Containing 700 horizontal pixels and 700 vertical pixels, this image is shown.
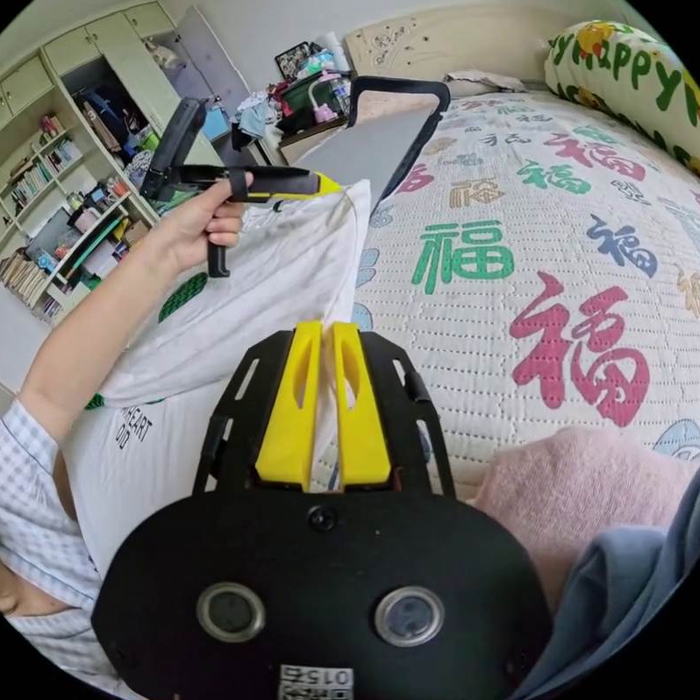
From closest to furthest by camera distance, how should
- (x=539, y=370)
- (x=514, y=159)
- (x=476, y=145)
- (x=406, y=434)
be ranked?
1. (x=406, y=434)
2. (x=539, y=370)
3. (x=514, y=159)
4. (x=476, y=145)

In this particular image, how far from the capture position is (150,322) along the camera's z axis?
0.357 metres

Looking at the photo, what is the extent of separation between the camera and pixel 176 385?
8.65 inches

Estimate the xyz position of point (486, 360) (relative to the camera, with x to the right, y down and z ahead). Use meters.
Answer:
(0.089, 0.008, 0.148)

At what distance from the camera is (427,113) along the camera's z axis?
617 millimetres

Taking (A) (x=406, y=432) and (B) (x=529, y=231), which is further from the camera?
(B) (x=529, y=231)

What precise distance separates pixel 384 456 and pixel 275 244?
32.6 cm

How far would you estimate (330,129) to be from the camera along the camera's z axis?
1097 mm

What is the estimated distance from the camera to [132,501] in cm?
15.9

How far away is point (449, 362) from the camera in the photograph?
0.159 metres

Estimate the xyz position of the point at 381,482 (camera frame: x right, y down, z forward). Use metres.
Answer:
(0.009, 0.035, 0.062)

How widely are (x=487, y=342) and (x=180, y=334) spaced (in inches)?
12.86

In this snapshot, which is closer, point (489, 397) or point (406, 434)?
point (406, 434)

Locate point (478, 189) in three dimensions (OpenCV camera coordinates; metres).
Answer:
(0.169, -0.197, 0.249)

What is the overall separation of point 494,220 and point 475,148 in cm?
26.9

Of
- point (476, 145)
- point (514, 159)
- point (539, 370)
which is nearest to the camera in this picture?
point (539, 370)

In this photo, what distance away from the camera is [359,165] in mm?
431

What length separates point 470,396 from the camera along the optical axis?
14.2cm

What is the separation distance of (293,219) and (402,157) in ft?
0.858

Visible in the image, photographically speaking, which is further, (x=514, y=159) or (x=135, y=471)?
(x=514, y=159)

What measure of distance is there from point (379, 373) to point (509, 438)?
0.308ft

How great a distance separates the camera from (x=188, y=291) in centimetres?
35.4

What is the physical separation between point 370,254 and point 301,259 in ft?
0.251
